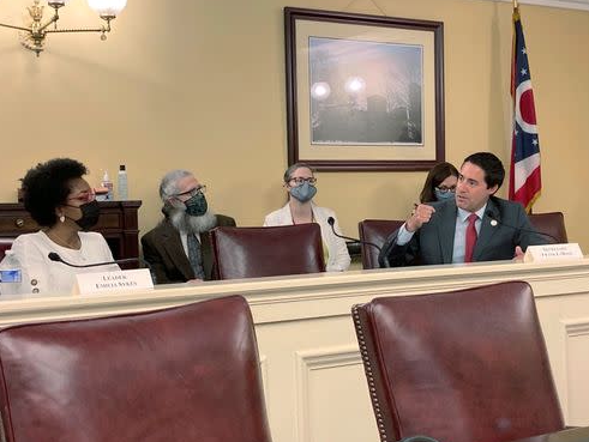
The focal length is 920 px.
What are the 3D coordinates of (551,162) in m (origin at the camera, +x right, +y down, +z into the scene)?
(1.89, -0.43, 6.72)

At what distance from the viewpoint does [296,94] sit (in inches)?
223

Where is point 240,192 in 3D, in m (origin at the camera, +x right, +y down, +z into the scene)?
(-0.33, -0.17, 5.54)

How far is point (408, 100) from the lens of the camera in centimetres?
606

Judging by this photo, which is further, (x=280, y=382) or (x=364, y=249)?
(x=364, y=249)

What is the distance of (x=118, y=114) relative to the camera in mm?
5194

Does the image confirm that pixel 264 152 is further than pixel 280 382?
Yes

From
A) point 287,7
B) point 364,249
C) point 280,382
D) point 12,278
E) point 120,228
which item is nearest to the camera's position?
point 280,382

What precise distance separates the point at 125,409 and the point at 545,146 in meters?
5.74

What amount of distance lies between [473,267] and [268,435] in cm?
144

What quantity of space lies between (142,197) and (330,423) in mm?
3035

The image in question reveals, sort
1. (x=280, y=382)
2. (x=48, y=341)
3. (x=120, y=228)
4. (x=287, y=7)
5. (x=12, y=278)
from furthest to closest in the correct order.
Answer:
(x=287, y=7) > (x=120, y=228) > (x=12, y=278) > (x=280, y=382) > (x=48, y=341)

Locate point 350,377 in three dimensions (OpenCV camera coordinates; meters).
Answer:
(0.15, 0.43, 2.49)

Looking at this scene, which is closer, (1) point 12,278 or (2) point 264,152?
(1) point 12,278

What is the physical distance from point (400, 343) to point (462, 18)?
5.01 meters

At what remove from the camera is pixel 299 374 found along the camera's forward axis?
2.41 meters

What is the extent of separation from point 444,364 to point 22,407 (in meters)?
0.78

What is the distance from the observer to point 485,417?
173 centimetres

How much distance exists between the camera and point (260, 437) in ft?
5.03

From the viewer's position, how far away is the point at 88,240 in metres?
3.72

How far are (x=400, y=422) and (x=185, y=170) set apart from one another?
3.79 metres

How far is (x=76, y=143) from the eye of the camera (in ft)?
16.7

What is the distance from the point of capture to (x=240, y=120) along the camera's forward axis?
218 inches
